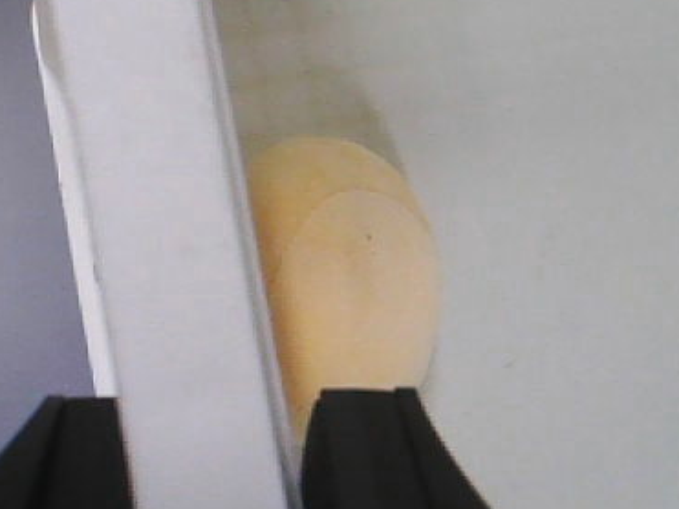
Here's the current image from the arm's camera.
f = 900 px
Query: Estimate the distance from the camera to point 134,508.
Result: ~0.086 metres
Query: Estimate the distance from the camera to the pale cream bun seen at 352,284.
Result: ~0.235 metres
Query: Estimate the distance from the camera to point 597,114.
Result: ~0.353 metres
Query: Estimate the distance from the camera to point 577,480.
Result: ~0.327 metres
